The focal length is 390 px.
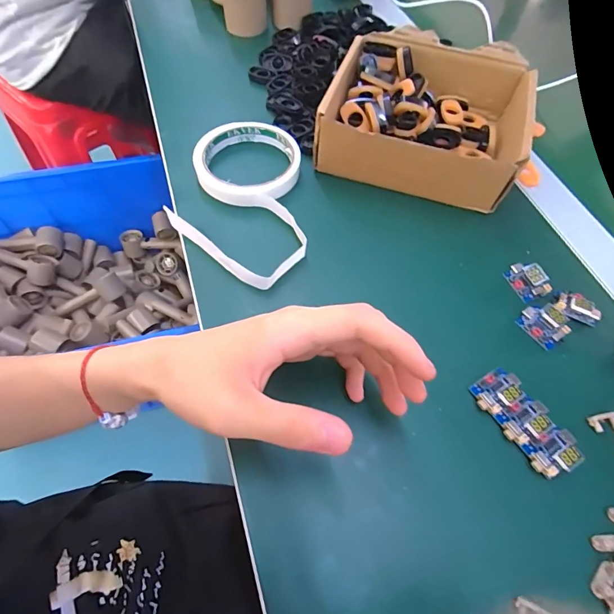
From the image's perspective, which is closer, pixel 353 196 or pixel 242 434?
pixel 242 434

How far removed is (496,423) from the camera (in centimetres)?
24.6

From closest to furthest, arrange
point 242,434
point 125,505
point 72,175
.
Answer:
1. point 242,434
2. point 125,505
3. point 72,175

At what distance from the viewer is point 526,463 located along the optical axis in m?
0.23

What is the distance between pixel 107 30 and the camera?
0.72m

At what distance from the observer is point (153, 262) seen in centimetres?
99.7

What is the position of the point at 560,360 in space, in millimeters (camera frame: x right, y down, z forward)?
(174, 37, 271)

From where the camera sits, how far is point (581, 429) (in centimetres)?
24.8

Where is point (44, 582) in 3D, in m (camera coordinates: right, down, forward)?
(-0.188, 0.197, 0.282)

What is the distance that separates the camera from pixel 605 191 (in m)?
1.04

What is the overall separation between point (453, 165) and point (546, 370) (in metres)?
0.17

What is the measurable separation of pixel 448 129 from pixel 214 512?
41.0 cm

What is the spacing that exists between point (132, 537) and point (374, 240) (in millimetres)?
302

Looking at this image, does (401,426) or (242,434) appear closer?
(242,434)

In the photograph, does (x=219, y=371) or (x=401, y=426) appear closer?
(x=219, y=371)

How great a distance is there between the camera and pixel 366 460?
0.784ft

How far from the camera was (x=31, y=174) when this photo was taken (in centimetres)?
84.0

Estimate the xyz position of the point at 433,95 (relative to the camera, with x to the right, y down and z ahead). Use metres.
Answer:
(0.127, -0.212, 0.395)

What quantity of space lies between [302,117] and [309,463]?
31.8 cm

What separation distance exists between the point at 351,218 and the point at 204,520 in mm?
293

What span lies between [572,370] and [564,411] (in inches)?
1.20

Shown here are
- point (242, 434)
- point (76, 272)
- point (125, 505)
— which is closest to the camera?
point (242, 434)

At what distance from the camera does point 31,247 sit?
911mm
